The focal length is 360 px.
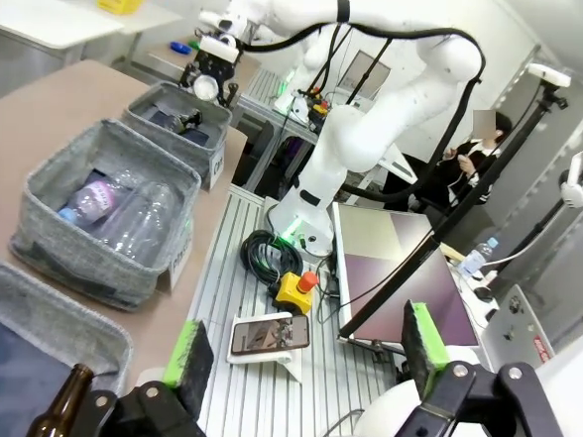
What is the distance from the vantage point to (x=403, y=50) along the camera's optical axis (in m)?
2.825

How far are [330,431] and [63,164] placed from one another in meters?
0.648

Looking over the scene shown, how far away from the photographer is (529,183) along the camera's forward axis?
2433mm

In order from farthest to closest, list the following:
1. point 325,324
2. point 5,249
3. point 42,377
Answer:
1. point 325,324
2. point 5,249
3. point 42,377

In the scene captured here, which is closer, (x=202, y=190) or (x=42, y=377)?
(x=42, y=377)

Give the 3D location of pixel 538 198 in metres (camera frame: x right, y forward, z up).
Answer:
(1.913, 2.320, 0.163)

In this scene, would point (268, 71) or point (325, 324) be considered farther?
point (268, 71)

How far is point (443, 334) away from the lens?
2.646 feet

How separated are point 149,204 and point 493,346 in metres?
0.961

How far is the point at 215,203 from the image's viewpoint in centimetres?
73.9

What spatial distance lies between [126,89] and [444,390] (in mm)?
1016

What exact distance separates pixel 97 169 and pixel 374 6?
614 mm

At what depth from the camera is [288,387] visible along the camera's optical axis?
648 millimetres

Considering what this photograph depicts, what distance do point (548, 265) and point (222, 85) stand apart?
246.1 cm

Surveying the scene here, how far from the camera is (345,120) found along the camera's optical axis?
79.9 cm

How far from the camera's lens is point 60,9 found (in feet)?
3.634

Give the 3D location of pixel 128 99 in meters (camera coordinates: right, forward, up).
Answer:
(-0.428, 0.845, 0.315)

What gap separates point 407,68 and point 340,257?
2572 mm

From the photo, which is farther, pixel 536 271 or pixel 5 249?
pixel 536 271

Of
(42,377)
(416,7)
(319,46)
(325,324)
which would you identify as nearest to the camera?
(42,377)

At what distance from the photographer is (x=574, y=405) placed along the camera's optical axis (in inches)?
14.12

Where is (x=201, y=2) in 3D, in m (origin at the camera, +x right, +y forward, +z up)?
(-0.759, 2.623, 1.850)

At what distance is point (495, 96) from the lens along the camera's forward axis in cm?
301.8
